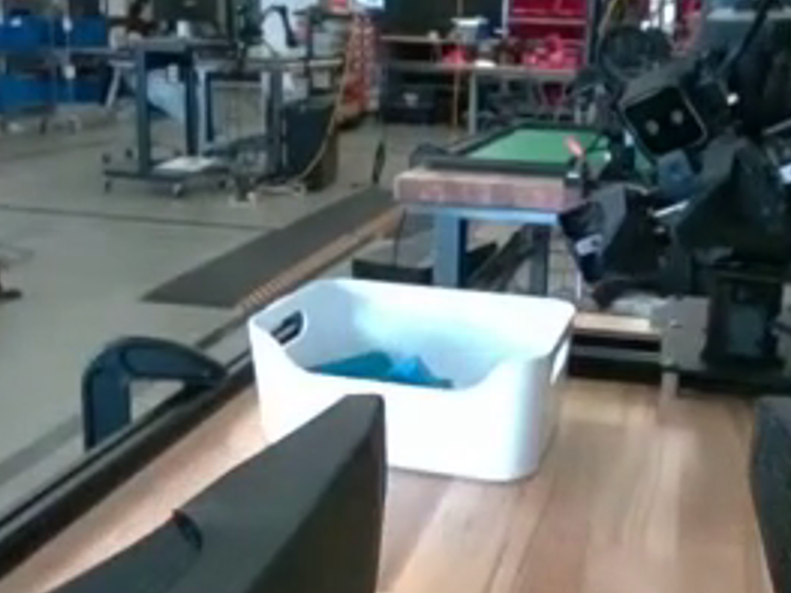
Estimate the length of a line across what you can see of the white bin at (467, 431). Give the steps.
True size: about 19.1 cm
Edges: (253, 360), (555, 394)
Size in the image = sqrt((555 - 253)^2 + (394 - 360)^2) = 304 px
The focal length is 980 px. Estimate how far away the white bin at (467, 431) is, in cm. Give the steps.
Depth = focal length * true size / size in the image = 980 * 19.1 / 304 = 61.6 cm
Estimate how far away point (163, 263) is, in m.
4.59
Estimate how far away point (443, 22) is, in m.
5.13
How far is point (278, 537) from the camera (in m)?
0.07
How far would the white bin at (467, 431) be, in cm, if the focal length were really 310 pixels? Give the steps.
Depth = focal length * true size / size in the image = 310 * 19.1 / 304 = 19.5 cm
